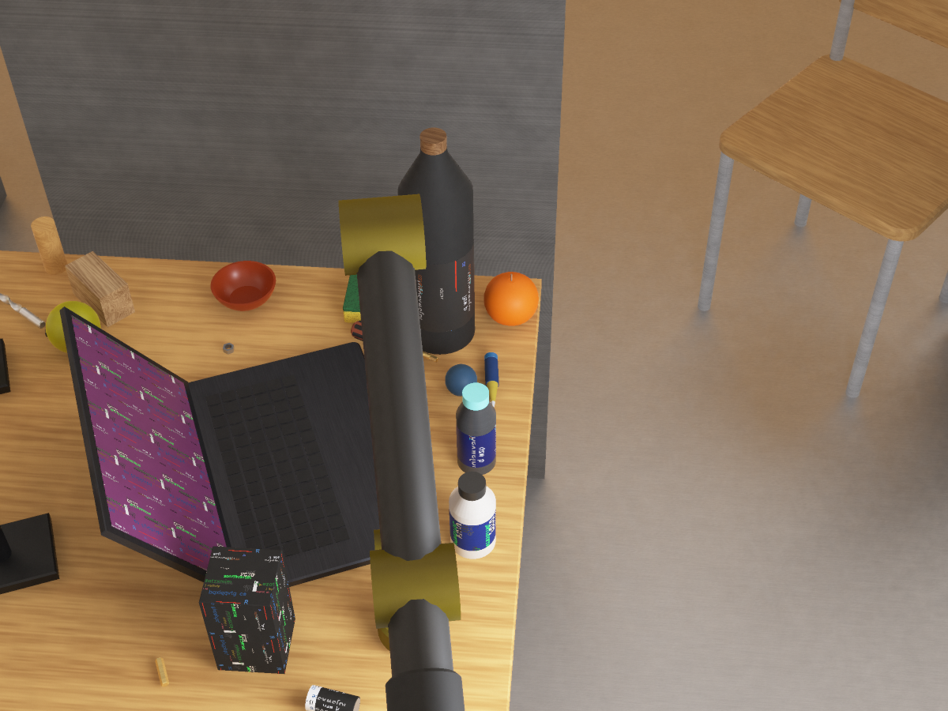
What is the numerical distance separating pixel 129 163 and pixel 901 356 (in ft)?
5.44

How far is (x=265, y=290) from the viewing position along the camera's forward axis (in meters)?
1.79

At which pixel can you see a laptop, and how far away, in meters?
(228,455), 1.593 meters

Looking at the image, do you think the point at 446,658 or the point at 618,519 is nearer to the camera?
the point at 446,658

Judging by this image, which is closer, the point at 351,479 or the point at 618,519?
the point at 351,479

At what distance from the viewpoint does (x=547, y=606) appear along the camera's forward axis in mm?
2469

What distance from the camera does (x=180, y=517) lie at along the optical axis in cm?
145.1

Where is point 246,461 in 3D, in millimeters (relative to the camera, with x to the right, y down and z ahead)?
(-267, 124, 1587)

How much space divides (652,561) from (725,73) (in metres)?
1.60

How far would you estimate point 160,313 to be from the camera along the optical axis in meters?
1.78

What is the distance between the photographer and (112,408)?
147.5 cm

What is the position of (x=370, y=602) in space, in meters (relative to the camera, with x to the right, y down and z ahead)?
(-0.112, 0.267, 1.467)

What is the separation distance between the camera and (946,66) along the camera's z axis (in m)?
3.62

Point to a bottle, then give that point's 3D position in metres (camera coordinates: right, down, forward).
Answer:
[472, 517], at (-0.001, 0.173, 1.451)

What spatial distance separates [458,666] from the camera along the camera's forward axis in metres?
1.41

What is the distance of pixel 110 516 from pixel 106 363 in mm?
250

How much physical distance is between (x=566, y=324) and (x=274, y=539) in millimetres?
1542

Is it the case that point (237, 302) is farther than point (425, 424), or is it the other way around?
point (237, 302)

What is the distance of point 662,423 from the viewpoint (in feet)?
9.08
